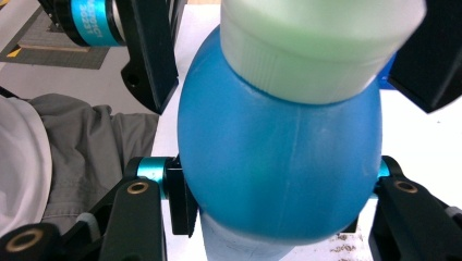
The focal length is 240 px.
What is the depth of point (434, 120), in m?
0.352
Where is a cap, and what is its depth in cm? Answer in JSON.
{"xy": [320, 44], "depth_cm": 3.3}
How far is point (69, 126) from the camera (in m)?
0.336
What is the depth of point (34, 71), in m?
1.259
